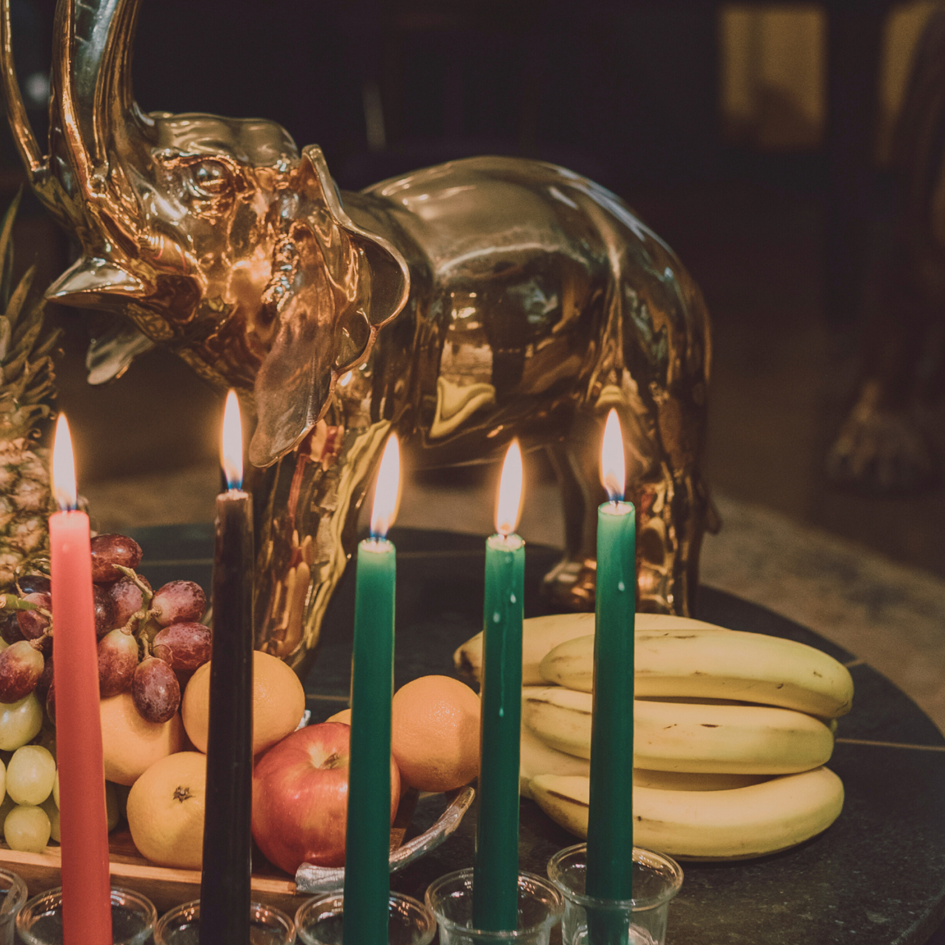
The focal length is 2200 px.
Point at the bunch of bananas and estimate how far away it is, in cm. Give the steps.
Location: (688, 731)
Edge pixels: (460, 660), (841, 781)
Span in pixels = sqrt((841 - 460)^2 + (781 - 660)^2) = 400 px
Real span: about 22.4 cm
Distance from the camera = focal length * real span / span in pixels = 2200 * 22.4 / 400 = 123.2 cm
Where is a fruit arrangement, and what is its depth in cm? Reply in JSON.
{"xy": [131, 727], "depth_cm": 118.4}
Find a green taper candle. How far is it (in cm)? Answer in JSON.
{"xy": [614, 710], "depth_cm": 101.6}
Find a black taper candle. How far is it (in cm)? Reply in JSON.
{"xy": [231, 733], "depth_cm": 94.5}
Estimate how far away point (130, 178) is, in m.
1.333
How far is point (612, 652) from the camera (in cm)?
100.7
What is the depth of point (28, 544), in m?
1.425
